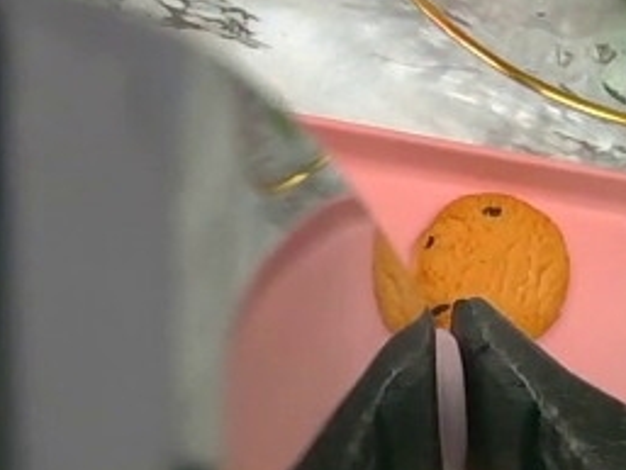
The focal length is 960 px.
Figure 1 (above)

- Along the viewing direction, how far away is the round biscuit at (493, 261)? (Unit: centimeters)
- 25.0cm
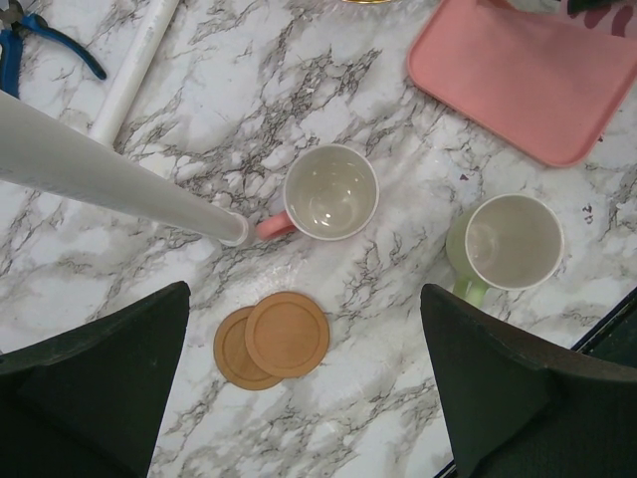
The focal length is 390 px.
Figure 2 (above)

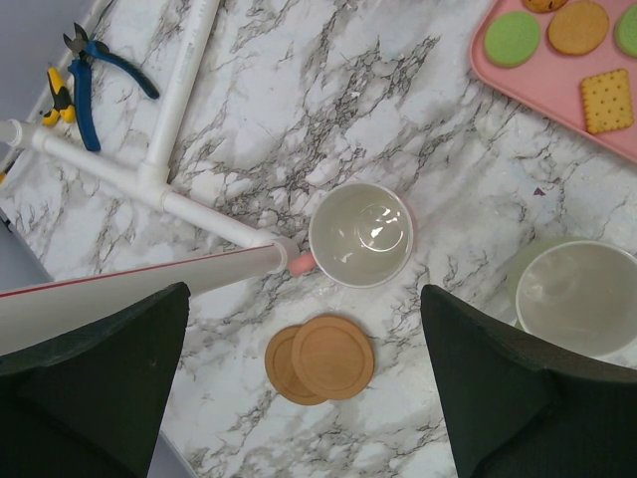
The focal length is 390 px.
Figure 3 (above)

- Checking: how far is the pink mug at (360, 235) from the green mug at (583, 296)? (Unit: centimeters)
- 19.9cm
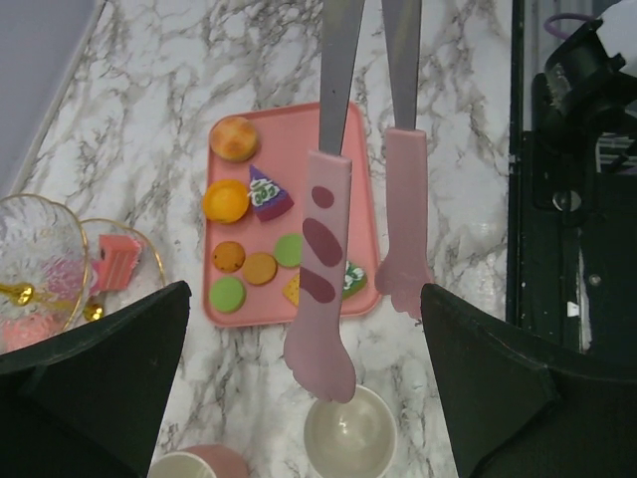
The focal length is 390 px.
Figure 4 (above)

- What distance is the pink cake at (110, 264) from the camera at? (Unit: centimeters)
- 47.4cm
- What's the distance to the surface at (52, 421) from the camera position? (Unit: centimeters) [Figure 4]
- 7.4cm
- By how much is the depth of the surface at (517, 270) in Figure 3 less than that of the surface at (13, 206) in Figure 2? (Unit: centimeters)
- 15.1cm
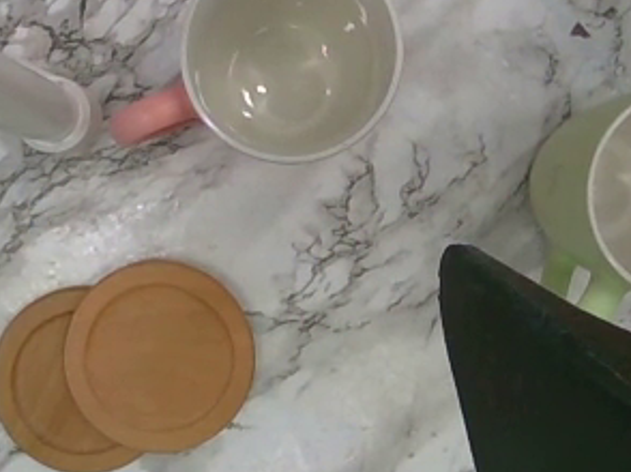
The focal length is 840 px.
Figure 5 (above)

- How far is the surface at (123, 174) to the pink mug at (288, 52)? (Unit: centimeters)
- 10.0cm
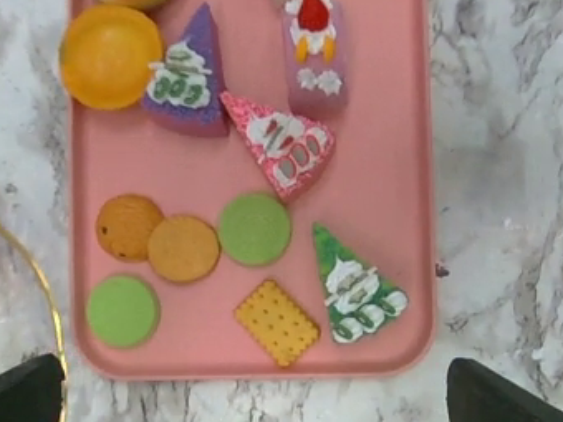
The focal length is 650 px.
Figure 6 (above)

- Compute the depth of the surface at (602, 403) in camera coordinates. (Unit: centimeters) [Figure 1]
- 10.0cm
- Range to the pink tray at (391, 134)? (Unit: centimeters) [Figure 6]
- 40.6cm
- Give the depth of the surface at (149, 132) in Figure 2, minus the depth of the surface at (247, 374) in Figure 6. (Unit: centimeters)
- 6.6cm
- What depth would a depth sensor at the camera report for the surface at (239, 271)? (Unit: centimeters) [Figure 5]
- 41.1cm
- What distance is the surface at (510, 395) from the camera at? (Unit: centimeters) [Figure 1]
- 10.3cm
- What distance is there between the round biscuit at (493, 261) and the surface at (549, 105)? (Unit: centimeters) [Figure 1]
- 5.7cm
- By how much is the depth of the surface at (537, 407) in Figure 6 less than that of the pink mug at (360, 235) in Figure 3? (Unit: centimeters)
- 28.7cm
